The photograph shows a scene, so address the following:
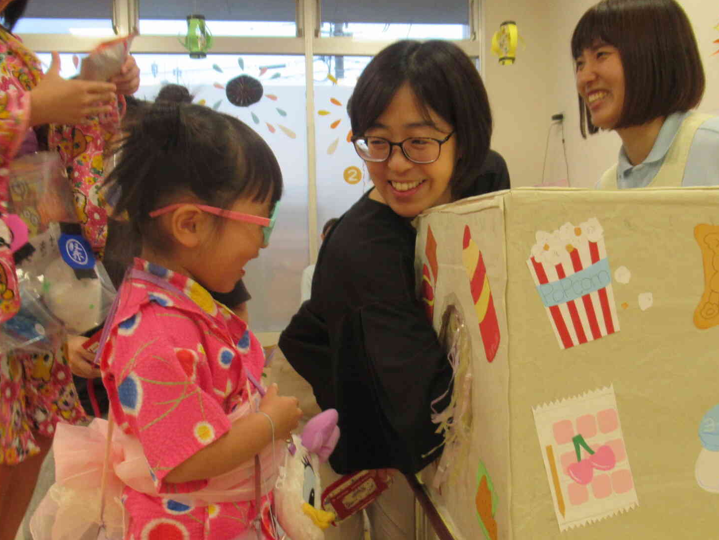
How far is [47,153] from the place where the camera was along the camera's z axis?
1028mm

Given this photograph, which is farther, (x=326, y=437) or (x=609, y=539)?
(x=326, y=437)

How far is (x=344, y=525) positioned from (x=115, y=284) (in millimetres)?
714

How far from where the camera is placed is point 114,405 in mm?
744

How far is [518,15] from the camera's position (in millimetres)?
4711

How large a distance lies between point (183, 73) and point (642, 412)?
14.8 feet

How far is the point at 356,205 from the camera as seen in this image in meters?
1.11

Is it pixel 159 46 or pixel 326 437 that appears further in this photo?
pixel 159 46

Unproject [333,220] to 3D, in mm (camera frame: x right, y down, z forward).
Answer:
(-55, -105, 1414)

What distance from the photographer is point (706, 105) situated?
285cm

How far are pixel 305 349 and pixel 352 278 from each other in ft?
0.95

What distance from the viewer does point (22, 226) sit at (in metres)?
0.95

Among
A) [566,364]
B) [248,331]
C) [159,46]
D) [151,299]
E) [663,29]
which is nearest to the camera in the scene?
[566,364]

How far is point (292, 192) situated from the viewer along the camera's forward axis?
4720 mm

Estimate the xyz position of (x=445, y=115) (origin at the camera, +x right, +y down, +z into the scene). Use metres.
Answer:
(0.13, -0.24, 1.01)

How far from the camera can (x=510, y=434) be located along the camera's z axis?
1.82 feet

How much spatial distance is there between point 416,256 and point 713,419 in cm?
49

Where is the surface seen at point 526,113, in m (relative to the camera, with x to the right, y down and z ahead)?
(1.20, -1.12, 4.70)

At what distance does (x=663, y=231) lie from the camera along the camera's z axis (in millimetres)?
562

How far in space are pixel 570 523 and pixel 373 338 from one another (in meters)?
0.36

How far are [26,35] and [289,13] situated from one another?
1774mm

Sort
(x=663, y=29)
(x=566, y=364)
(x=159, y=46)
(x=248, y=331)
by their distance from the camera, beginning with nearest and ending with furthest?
(x=566, y=364)
(x=248, y=331)
(x=663, y=29)
(x=159, y=46)

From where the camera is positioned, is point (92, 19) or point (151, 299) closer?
point (151, 299)
